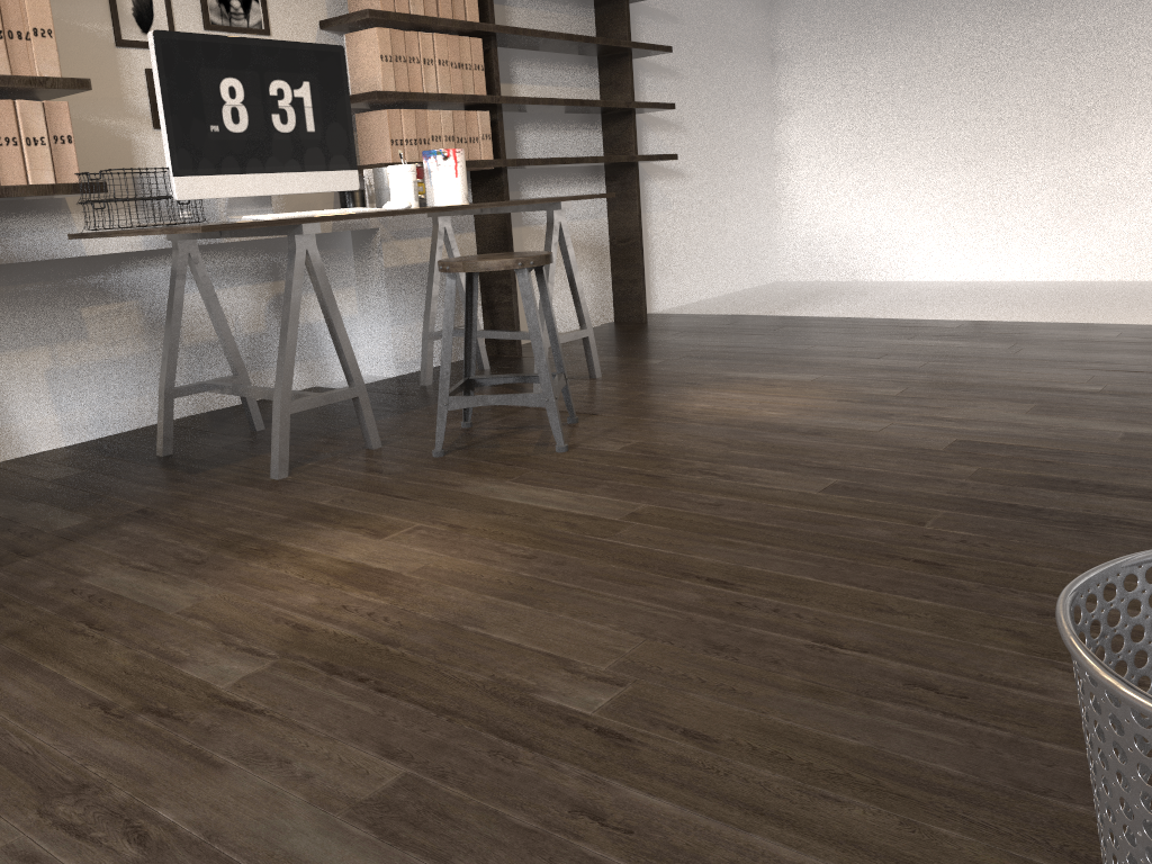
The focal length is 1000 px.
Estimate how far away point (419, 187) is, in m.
3.359
